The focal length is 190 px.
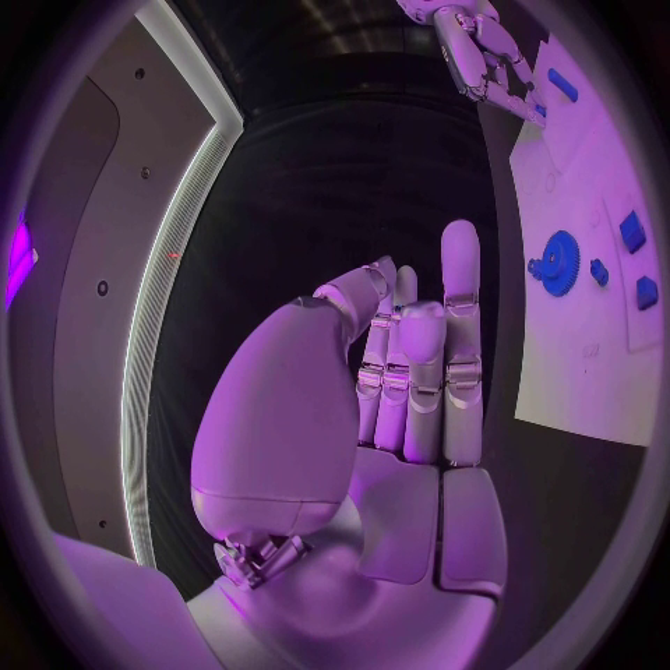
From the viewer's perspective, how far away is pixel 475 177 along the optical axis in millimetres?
519

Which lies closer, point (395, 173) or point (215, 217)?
point (395, 173)

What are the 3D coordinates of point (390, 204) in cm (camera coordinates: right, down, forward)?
(19.0, -38.1, 60.9)

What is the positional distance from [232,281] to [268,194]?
0.416 meters

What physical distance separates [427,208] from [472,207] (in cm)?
18.2

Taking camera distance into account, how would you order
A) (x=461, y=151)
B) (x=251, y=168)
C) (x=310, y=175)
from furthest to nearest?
1. (x=251, y=168)
2. (x=310, y=175)
3. (x=461, y=151)

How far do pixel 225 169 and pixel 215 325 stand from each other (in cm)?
118.1

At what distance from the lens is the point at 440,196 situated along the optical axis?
0.549 metres

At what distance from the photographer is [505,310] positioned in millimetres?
267

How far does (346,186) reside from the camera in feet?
2.270

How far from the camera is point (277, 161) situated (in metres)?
0.909

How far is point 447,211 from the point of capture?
1.801 feet

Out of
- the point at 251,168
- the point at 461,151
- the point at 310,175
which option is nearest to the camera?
the point at 461,151

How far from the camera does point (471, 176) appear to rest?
0.522 m

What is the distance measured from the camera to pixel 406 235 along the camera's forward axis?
1.894 ft

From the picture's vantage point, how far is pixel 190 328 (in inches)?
35.97

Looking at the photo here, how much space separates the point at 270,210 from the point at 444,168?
0.801 meters

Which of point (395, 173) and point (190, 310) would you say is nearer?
point (395, 173)

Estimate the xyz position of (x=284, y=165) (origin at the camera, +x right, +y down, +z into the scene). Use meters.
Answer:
(-0.300, -0.763, 0.871)

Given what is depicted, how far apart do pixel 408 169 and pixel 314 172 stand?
43.3cm

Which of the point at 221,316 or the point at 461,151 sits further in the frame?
the point at 221,316

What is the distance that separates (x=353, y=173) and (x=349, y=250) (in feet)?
1.053

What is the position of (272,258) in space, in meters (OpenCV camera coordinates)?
(-0.277, -0.263, 0.757)
